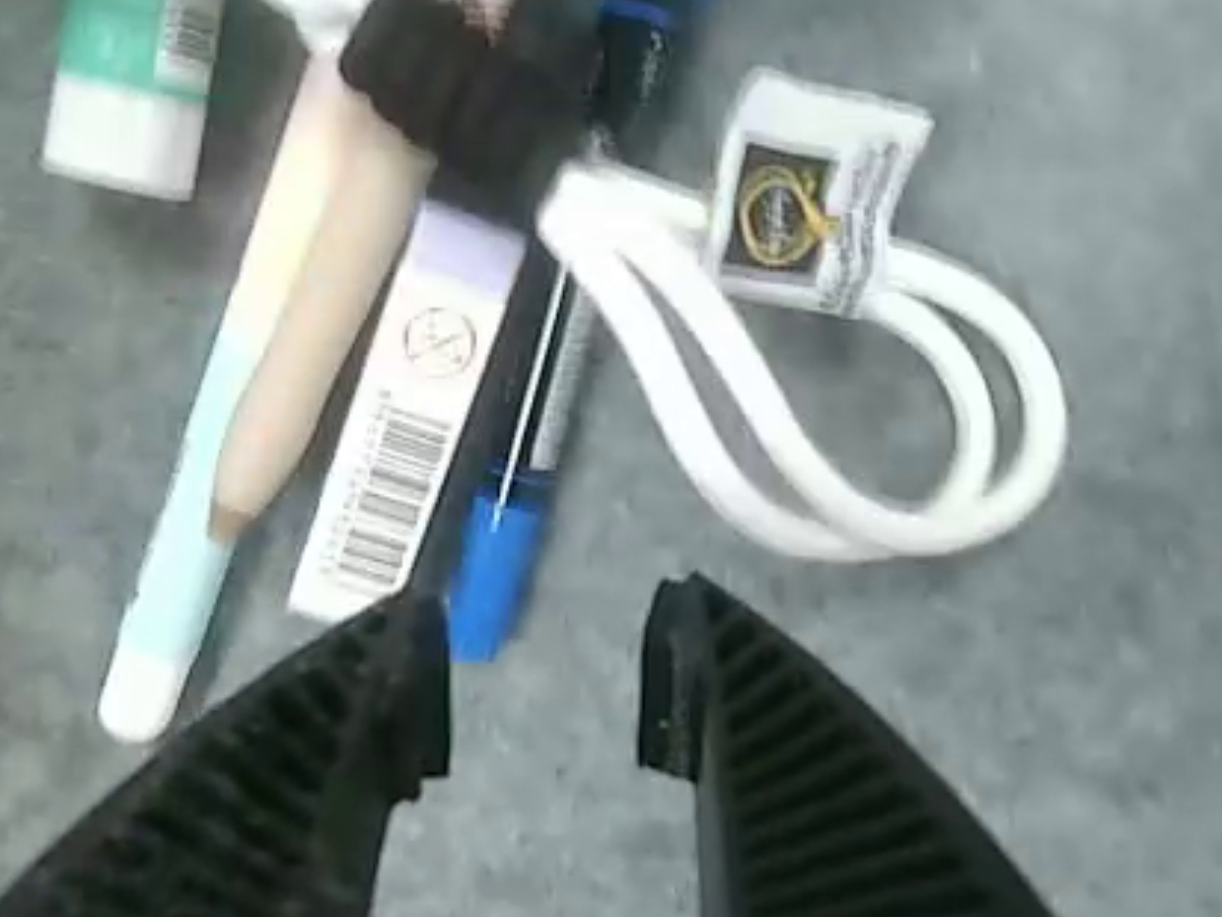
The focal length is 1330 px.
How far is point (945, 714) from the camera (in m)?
0.214
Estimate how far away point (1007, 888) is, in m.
0.092
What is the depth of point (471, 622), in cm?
19.9
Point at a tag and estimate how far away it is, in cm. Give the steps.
Pixel: (815, 161)
Opposite edges: (786, 305), (838, 90)
Apparent span = sqrt((838 - 786)**2 + (305 - 90)**2) = 221 px
Real span ~ 2.8 cm
Depth = focal length * real span / apparent span = 1330 * 2.8 / 221 = 16.9 cm
